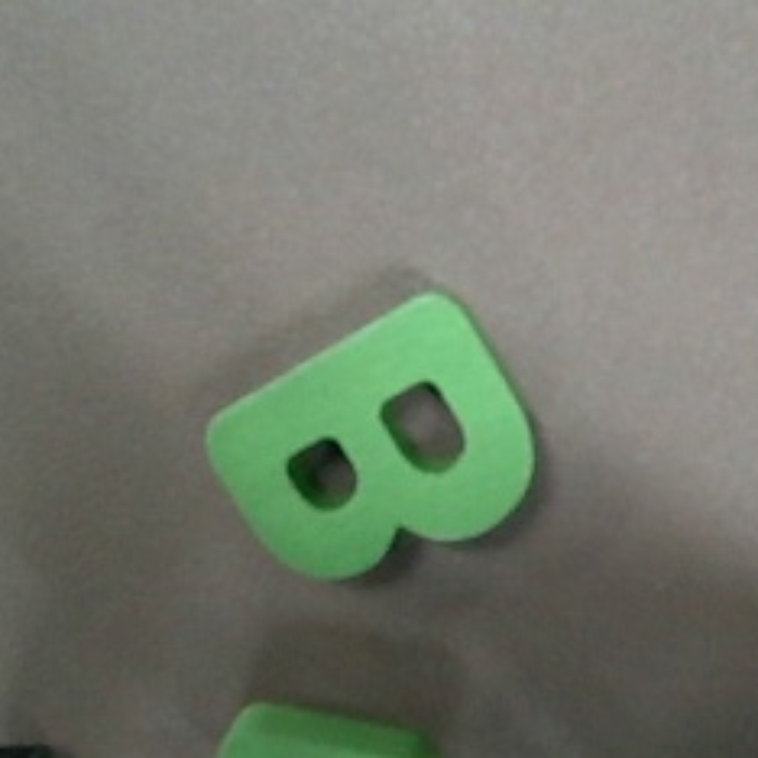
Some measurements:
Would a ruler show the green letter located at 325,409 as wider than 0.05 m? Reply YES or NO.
NO.
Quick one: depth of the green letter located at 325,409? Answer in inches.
5.1 in.
